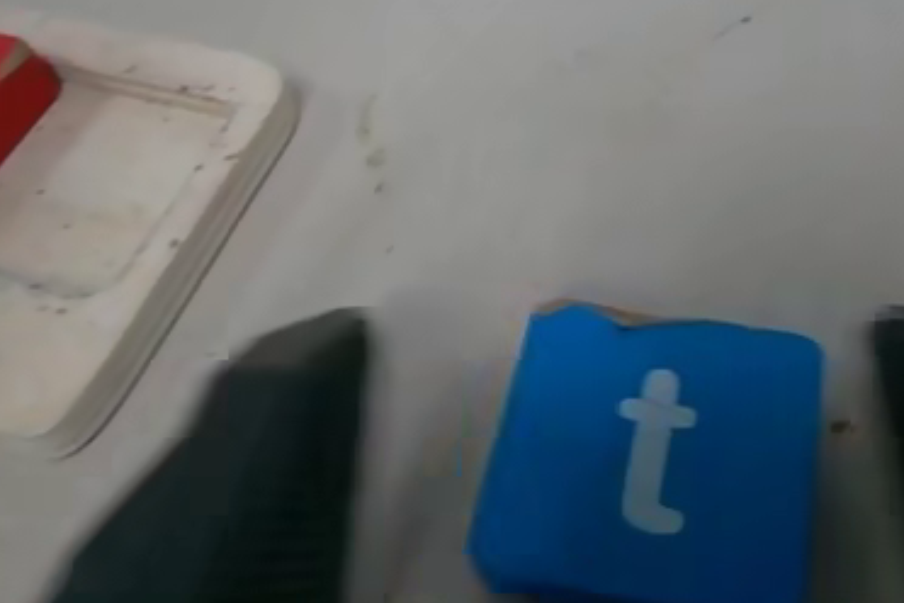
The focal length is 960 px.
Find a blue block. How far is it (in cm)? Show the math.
Location: (650, 472)
Endpoints: (495, 449), (812, 497)
Apparent span = sqrt((812 - 495)^2 + (497 - 449)^2) = 321 px
True span: about 3.0 cm
Depth = focal length * true span / apparent span = 960 * 3.0 / 321 = 9.0 cm
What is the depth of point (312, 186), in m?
0.12
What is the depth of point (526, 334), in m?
0.10
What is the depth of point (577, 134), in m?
0.13
